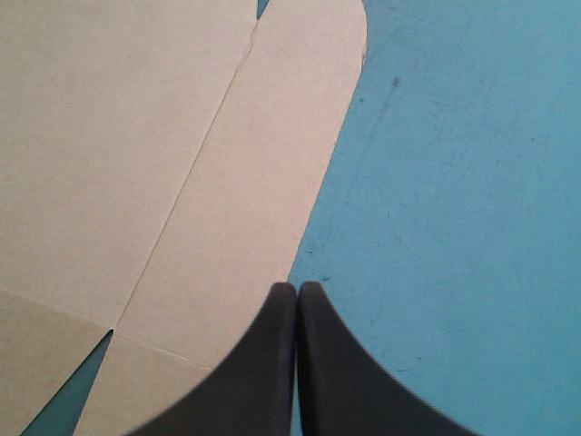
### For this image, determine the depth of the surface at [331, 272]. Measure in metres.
It's roughly 0.343 metres from the lens.

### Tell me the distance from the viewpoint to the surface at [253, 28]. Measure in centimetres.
It's about 39.1 centimetres away.

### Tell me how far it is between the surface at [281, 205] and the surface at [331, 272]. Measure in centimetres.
Looks like 6.4 centimetres.

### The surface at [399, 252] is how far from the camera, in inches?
Roughly 14.1 inches from the viewpoint.

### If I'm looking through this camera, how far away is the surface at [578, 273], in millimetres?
It's about 377 millimetres away.

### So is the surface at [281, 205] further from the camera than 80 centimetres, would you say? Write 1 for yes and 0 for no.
0

